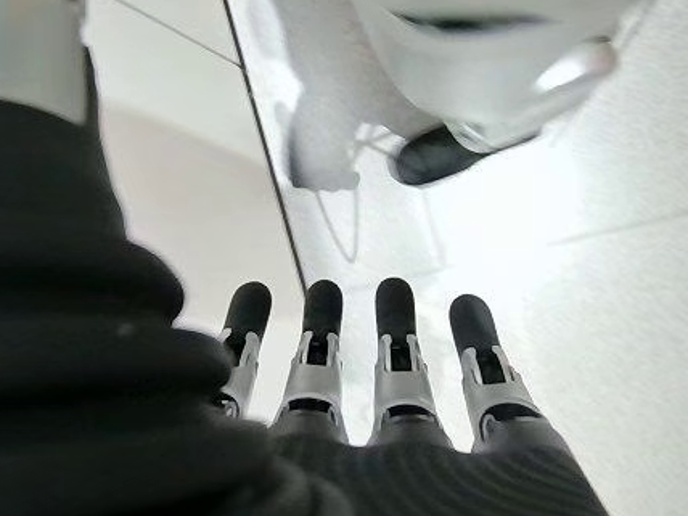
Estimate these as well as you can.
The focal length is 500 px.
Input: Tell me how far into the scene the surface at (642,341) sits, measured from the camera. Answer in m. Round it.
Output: 0.61 m.
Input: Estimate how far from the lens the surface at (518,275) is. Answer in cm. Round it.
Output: 62 cm.
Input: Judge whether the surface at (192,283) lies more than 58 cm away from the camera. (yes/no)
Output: No.
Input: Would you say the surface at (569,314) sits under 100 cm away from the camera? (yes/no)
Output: Yes.
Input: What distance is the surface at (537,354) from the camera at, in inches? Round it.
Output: 25 in.
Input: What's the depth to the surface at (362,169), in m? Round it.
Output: 0.61 m.
